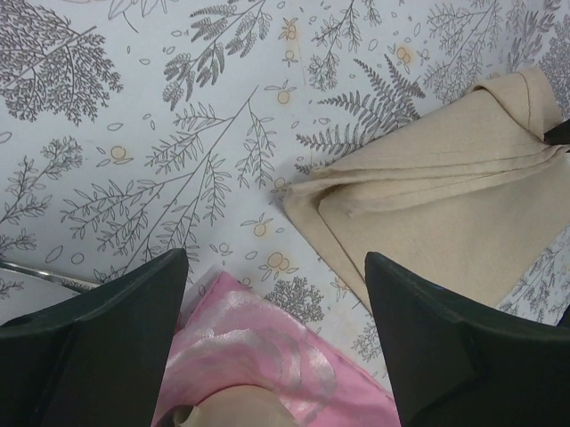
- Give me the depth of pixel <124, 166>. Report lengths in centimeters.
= 19.4
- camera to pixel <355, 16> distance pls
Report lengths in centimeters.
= 24.3
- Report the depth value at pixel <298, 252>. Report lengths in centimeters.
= 24.5
